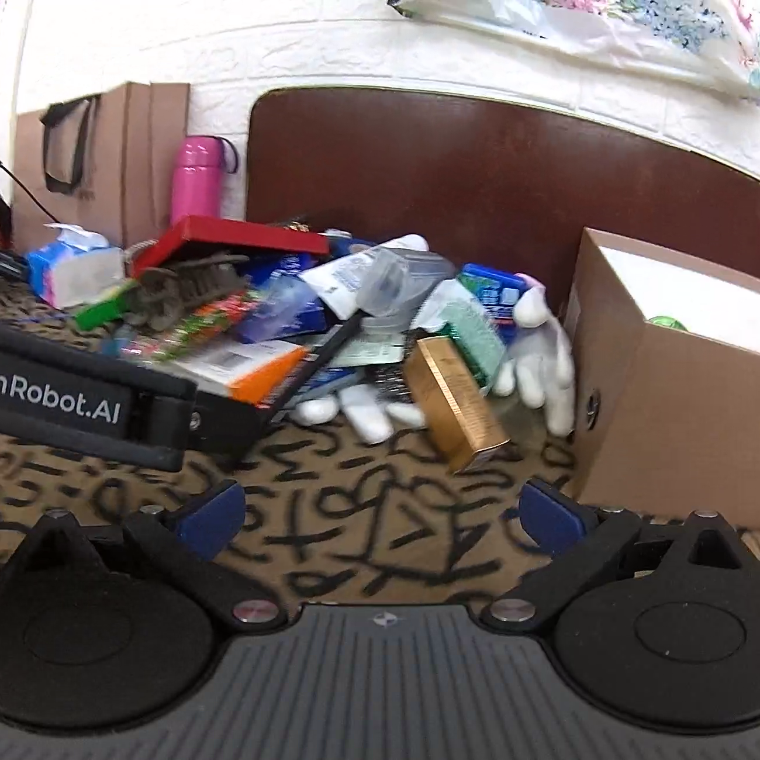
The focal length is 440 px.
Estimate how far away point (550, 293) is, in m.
0.441
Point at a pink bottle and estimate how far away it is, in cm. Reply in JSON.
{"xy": [196, 179], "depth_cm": 46.3}
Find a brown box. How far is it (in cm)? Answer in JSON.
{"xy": [712, 410], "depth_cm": 18.0}
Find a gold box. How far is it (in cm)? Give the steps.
Pixel: (452, 404)
Endpoints: (416, 345), (483, 462)
Size in the image = √((483 − 416)² + (462 − 345)²) = 135 px
Physical size ≈ 8.2 cm
Depth = focal length × physical size / size in the image = 440 × 8.2 / 135 = 26.7 cm
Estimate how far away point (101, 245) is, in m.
0.425
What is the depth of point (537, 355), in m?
0.324
